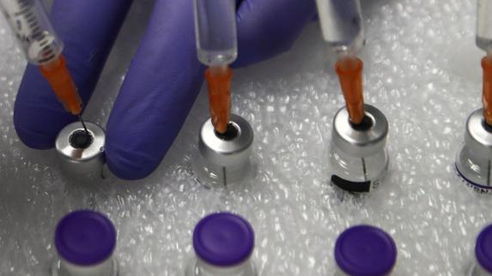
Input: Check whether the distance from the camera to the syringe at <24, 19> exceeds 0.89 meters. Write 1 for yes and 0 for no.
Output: 0
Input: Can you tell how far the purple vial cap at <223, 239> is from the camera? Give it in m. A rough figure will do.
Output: around 0.41 meters
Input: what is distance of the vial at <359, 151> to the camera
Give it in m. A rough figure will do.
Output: around 0.43 meters
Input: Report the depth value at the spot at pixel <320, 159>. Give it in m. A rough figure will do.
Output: around 0.44 meters
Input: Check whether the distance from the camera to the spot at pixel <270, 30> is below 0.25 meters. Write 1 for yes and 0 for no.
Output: 0
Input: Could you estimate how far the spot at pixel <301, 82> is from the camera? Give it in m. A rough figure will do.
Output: around 0.46 meters
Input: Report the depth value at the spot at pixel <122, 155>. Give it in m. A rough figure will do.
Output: around 0.43 meters
